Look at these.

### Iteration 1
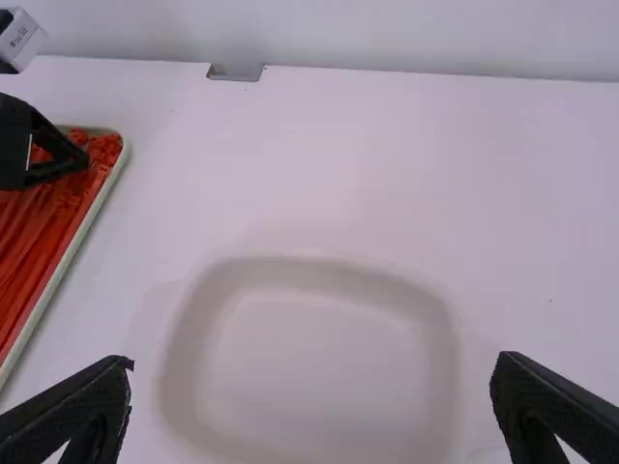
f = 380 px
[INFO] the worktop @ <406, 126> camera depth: 15.1 inches
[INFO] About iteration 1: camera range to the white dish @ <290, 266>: 10.9 inches
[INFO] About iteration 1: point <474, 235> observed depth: 12.4 inches

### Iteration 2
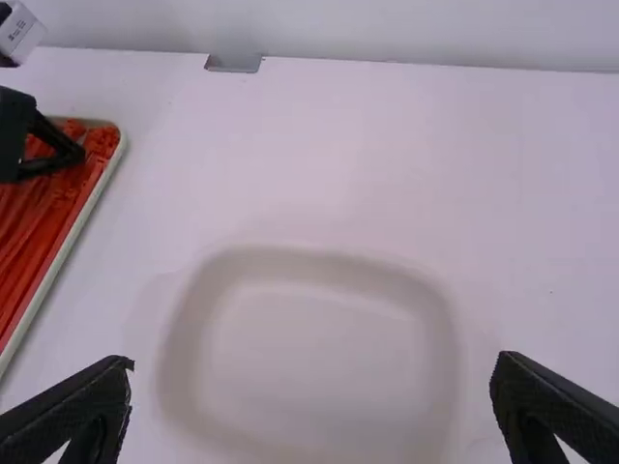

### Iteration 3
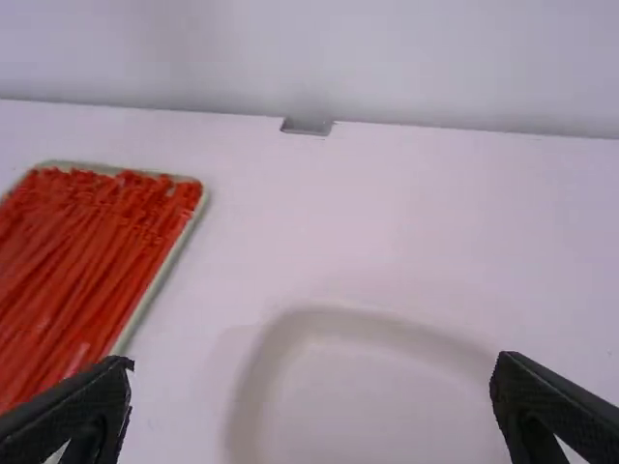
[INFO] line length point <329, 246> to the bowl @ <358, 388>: 5.3 inches
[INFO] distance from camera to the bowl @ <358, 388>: 11.1 inches
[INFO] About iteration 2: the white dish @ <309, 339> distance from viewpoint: 10.7 inches
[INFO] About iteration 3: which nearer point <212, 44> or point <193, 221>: point <193, 221>

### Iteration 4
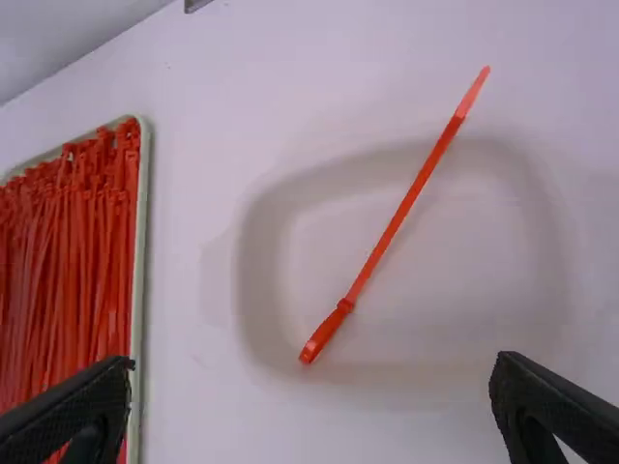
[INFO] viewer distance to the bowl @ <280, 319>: 10.2 inches
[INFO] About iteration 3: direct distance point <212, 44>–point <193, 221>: 9.2 inches
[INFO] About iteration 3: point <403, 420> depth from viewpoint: 10.4 inches
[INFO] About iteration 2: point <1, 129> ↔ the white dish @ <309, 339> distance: 10.0 inches
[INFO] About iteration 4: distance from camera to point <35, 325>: 14.5 inches
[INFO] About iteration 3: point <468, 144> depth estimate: 16.8 inches
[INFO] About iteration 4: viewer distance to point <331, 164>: 10.7 inches
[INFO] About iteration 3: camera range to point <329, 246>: 14.4 inches
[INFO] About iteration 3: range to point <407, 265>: 13.5 inches
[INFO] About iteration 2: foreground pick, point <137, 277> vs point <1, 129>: point <1, 129>
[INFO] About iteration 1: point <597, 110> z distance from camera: 15.0 inches
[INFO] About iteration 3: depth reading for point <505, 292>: 12.4 inches
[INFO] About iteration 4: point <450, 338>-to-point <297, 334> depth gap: 1.6 inches
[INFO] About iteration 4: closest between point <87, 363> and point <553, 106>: point <553, 106>
